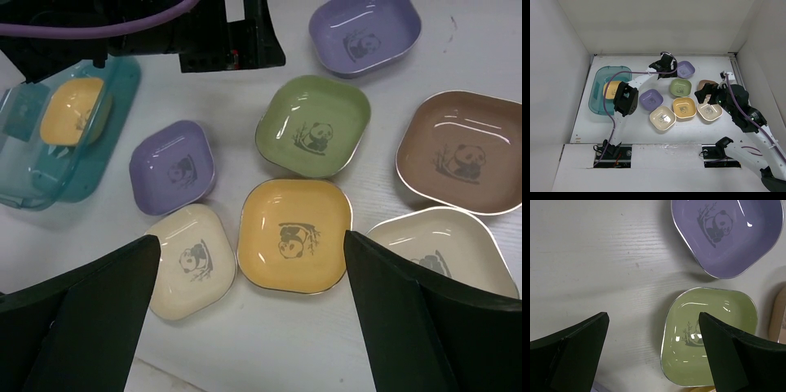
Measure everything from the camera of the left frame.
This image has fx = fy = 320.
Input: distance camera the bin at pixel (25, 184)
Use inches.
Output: Approx. 25.0 inches
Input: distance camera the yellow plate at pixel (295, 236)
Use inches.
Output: Approx. 17.0 inches
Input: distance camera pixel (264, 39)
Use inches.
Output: Approx. 14.0 inches
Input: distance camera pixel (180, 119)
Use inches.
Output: Approx. 22.0 inches
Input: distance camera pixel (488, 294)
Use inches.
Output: Approx. 3.0 inches
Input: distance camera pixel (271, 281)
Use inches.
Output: Approx. 16.5 inches
